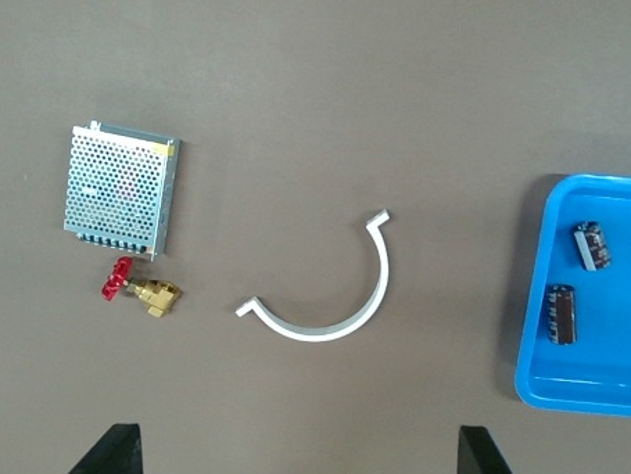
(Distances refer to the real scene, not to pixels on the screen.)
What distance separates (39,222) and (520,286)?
0.54 meters

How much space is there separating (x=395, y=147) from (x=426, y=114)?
47 mm

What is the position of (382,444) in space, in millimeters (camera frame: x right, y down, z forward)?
(81, 250, 638)

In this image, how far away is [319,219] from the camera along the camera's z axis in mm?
592

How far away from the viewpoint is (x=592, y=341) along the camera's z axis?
599 millimetres

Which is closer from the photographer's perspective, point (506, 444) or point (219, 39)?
point (219, 39)

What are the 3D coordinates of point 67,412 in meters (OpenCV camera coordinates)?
(-0.301, 0.213, 0.653)

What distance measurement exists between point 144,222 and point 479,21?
1.315 feet

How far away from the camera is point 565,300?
568 mm

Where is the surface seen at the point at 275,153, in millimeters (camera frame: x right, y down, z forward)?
(-43, -90, 581)

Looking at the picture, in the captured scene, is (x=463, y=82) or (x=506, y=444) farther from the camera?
(x=506, y=444)

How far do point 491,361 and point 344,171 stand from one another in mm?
277

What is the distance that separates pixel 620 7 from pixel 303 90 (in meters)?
0.33

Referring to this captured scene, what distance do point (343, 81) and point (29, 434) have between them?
565 mm

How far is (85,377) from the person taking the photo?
64.3 cm

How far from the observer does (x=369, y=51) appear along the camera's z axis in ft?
1.83

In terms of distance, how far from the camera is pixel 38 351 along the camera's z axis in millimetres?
640

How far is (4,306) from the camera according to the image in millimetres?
632

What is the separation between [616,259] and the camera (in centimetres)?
57.9

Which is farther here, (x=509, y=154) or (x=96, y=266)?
(x=96, y=266)

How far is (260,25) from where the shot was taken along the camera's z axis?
1.830ft
